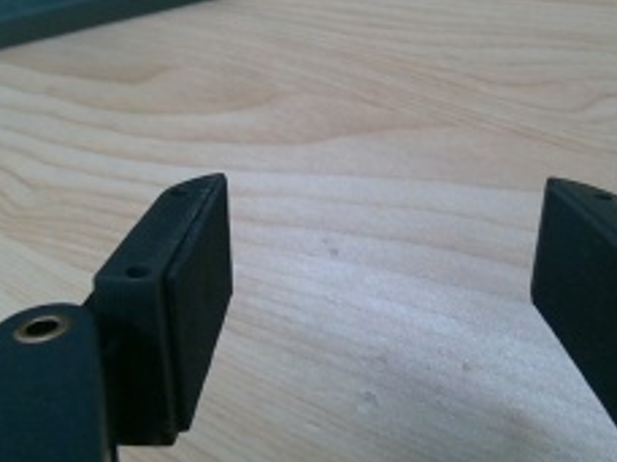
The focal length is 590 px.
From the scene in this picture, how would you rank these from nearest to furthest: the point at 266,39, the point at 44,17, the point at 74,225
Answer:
the point at 74,225
the point at 266,39
the point at 44,17

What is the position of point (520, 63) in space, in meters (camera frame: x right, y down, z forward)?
(0.069, -0.055, 0.185)

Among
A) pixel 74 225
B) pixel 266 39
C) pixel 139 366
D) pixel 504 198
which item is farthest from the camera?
pixel 266 39

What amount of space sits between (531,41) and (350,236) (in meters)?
0.095

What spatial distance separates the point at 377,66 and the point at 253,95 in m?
0.044

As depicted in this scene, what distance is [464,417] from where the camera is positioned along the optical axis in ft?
0.419

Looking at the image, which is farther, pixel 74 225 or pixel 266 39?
pixel 266 39

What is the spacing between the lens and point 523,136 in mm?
168

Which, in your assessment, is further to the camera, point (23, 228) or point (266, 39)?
point (266, 39)

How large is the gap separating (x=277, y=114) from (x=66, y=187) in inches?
2.88

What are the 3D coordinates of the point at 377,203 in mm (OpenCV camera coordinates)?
(20, -8, 165)

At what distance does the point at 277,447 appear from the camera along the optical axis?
0.133 meters

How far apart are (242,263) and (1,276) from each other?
75 millimetres

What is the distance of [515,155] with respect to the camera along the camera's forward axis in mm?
165

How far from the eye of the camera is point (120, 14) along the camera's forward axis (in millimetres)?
246

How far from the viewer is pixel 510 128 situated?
0.171 metres

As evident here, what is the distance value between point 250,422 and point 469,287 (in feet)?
0.201

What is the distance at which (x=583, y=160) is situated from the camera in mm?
159

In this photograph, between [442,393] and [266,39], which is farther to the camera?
[266,39]

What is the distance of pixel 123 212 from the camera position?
0.184 meters

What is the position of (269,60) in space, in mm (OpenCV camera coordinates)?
(-14, -62, 212)

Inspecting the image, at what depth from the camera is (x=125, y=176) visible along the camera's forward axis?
0.192 metres

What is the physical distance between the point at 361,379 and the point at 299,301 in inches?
1.05
